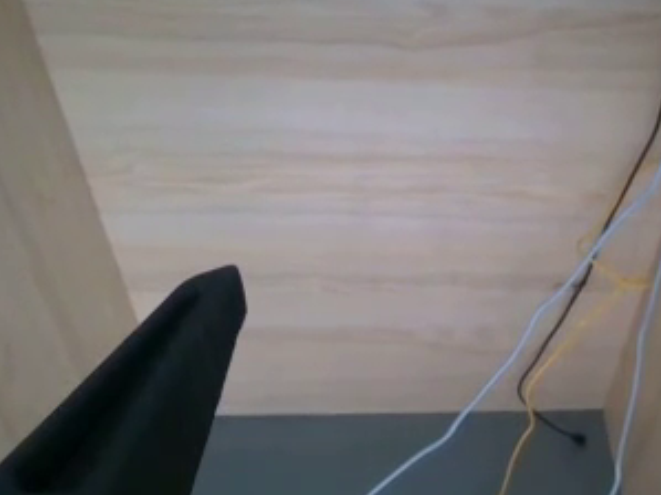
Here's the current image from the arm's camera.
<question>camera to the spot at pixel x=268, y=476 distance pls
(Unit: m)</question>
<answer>Approximately 1.175 m.</answer>
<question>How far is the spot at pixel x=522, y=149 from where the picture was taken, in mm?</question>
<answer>The depth is 901 mm.</answer>
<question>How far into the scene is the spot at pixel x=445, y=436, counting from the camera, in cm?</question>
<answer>About 118.8 cm from the camera.</answer>
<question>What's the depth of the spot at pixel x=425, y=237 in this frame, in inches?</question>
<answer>39.4 in.</answer>
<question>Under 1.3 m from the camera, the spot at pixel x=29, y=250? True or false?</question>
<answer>True.</answer>
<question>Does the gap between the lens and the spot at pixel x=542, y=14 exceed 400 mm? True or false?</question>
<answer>True.</answer>
